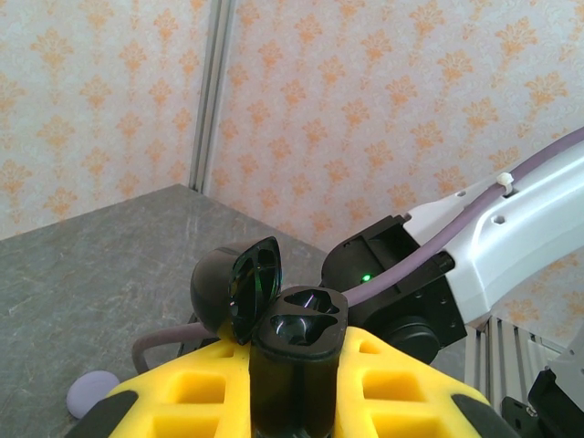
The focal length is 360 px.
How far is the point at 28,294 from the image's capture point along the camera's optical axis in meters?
0.473

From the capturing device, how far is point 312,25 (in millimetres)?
691

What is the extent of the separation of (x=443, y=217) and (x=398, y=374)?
6.57 inches

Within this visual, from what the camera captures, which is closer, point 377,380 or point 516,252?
point 377,380

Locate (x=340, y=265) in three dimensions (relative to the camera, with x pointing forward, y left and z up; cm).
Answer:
(23.0, -3.4, -3.0)

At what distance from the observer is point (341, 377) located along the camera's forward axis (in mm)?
69

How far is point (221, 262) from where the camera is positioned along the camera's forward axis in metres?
0.080

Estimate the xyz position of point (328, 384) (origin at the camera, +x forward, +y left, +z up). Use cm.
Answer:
(7.2, -0.8, -3.3)

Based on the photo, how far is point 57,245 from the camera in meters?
0.576

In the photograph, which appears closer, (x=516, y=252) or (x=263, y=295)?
(x=263, y=295)

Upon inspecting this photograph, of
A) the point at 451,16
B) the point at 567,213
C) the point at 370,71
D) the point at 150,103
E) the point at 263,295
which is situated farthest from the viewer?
the point at 150,103

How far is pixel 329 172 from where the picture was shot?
30.19 inches

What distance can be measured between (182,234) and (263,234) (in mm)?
168

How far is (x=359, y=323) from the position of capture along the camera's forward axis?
19.2 cm

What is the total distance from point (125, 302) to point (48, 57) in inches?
14.70

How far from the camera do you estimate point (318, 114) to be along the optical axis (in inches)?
29.15

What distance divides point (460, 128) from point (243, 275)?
0.657m

